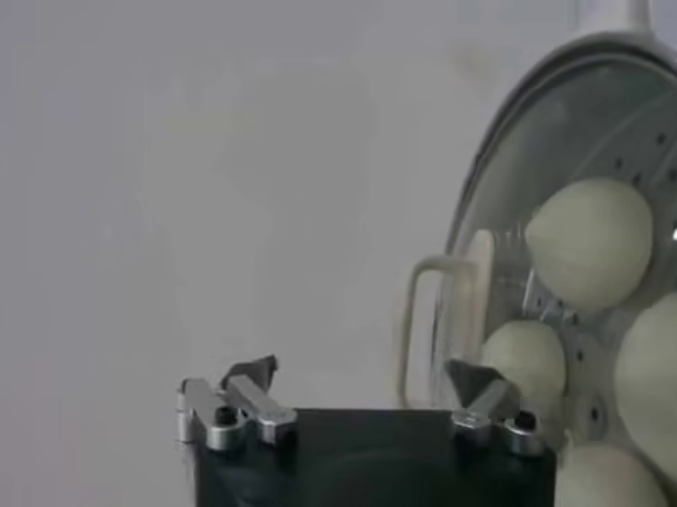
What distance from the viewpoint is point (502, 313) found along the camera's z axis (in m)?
0.35

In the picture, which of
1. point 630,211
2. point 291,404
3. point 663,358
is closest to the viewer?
point 663,358

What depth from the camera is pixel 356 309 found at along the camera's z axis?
1.857ft

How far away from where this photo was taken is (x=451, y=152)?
0.58 meters

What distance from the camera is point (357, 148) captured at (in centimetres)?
57.2

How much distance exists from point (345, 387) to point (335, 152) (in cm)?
29.3

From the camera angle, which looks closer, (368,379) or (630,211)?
(630,211)

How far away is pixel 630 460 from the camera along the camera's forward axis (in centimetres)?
21.7

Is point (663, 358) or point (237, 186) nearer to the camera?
point (663, 358)

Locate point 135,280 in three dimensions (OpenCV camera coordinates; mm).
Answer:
(-249, 33, 560)

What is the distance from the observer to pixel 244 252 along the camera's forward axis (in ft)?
1.84

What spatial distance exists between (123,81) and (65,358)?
0.35m

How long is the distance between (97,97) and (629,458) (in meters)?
0.64

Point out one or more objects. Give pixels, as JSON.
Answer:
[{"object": "handle", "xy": [408, 324]}]

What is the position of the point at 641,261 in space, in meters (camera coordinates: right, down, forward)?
(0.157, 0.004, 0.230)

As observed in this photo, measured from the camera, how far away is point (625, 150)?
0.836ft

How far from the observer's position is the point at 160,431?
0.55m

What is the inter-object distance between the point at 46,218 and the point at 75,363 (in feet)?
0.59
